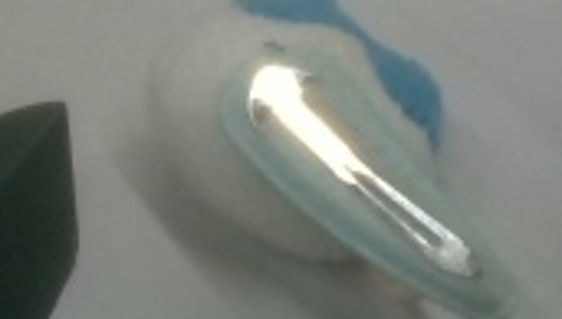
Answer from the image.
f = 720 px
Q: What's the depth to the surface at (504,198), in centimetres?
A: 16.9
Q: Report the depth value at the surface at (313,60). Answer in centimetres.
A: 14.5
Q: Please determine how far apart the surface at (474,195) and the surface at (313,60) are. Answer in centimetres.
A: 5.4
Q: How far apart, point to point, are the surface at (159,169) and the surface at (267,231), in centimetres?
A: 3.6
